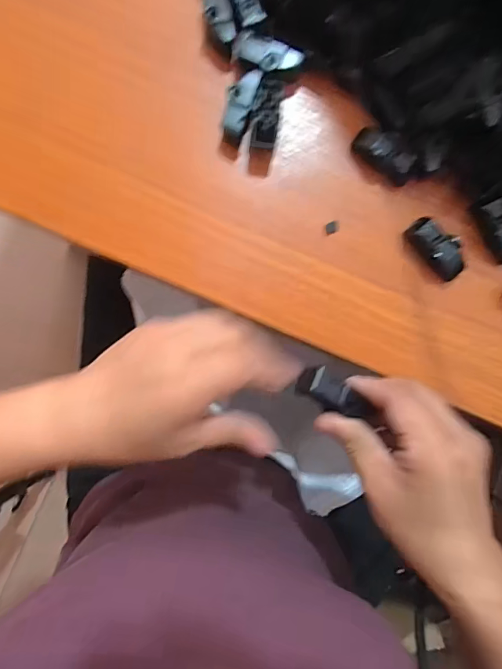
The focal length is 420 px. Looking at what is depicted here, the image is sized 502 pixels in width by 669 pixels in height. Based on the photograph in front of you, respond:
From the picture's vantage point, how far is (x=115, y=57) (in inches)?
11.57

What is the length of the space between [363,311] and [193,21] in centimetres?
23.3

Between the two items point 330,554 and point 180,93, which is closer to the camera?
point 180,93

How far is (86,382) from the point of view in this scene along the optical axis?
219 millimetres

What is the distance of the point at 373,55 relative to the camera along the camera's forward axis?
10.44 inches

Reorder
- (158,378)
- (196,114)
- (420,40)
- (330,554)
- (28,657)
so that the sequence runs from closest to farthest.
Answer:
(28,657) → (158,378) → (420,40) → (196,114) → (330,554)

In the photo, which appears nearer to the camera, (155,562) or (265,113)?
(155,562)

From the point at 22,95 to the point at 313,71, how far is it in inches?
8.01

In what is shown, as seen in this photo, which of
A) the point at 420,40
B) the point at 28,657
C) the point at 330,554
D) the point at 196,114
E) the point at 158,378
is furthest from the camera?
the point at 330,554

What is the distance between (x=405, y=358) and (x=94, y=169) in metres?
0.251

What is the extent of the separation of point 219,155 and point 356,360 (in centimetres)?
17.0

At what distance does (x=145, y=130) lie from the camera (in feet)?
0.958

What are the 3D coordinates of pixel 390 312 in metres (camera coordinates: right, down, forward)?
(0.095, -0.015, 0.281)

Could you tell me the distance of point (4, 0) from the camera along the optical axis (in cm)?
28.9

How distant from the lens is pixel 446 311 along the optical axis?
286 millimetres

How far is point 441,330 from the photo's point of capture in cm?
28.6

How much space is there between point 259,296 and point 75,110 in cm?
18.7

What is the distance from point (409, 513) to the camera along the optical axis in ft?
0.711

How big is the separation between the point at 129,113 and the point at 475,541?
0.346 metres

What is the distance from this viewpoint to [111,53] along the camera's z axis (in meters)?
0.294

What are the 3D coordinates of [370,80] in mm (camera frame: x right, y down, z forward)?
(78, -166, 272)

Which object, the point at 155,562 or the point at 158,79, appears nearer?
the point at 155,562

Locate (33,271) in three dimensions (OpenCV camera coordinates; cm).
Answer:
(-47.2, -13.6, 89.9)
